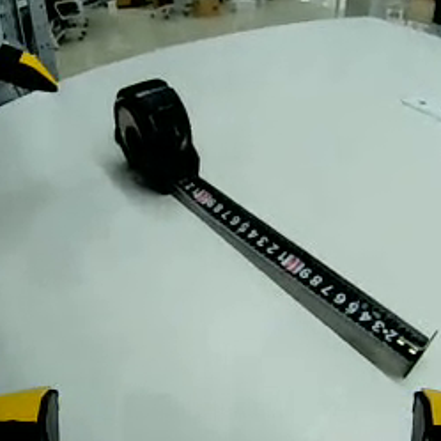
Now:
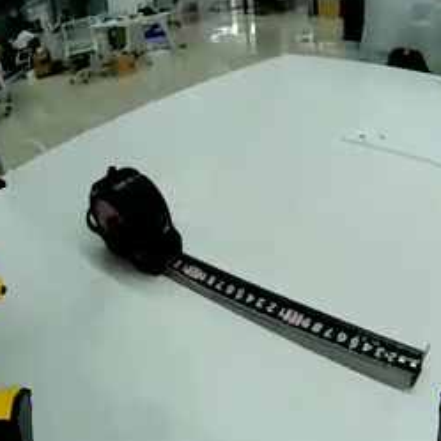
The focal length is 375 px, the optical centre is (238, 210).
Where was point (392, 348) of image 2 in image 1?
[393, 325]
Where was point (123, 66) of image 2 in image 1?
[206, 8]
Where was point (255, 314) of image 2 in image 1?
[254, 252]
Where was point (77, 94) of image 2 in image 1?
[156, 29]
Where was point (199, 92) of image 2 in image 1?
[267, 35]
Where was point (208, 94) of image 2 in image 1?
[275, 38]
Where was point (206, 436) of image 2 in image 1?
[158, 369]
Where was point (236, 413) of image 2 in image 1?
[198, 353]
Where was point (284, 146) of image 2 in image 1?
[339, 96]
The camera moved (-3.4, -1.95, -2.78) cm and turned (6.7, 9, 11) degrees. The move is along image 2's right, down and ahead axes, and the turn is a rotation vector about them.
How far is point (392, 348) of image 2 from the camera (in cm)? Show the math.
Match in image 1: (393, 325)
Lens distortion: too large to triangulate
Estimated depth ≈ 23.2 cm
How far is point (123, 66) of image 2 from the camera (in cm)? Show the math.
Match in image 1: (206, 8)
Lens distortion: too large to triangulate
Estimated depth ≈ 419.0 cm
